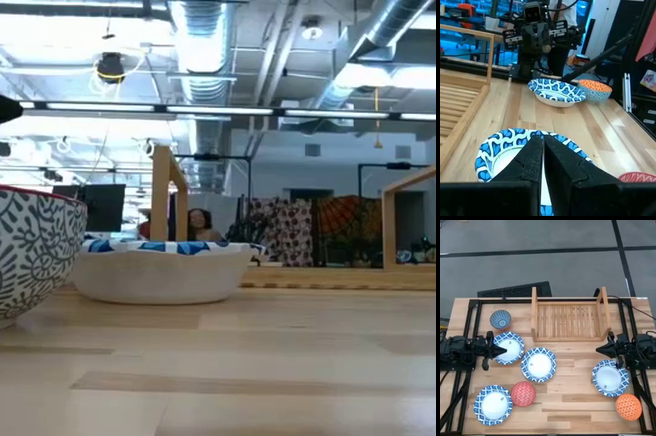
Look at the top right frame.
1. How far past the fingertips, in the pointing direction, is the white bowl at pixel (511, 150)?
20.7 cm
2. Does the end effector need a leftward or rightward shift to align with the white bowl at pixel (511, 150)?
left
